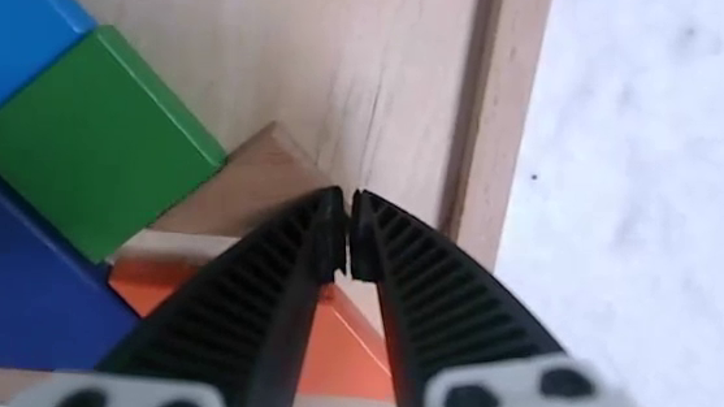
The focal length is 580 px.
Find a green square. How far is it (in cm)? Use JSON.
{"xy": [94, 142], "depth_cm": 11.2}
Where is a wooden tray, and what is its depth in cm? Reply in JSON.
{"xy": [365, 14], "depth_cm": 11.8}
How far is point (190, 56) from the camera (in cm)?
11.8
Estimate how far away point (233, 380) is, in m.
0.08
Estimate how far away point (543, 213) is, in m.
0.13
